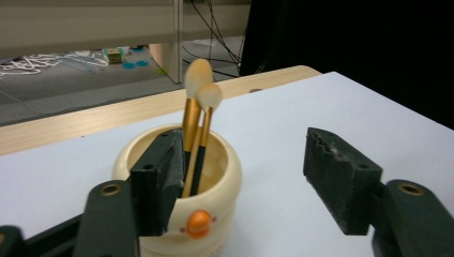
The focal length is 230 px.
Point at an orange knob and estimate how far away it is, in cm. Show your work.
Position in the image: (198, 222)
Endpoints: (187, 221), (210, 227)
Size in the image = √((210 − 187)² + (227 − 221)²) = 24 px
Physical size ≈ 1.6 cm
Depth = focal length × physical size ÷ size in the image = 230 × 1.6 ÷ 24 = 15.3 cm
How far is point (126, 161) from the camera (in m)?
0.176
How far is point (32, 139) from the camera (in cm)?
33.8
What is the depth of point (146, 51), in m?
2.217
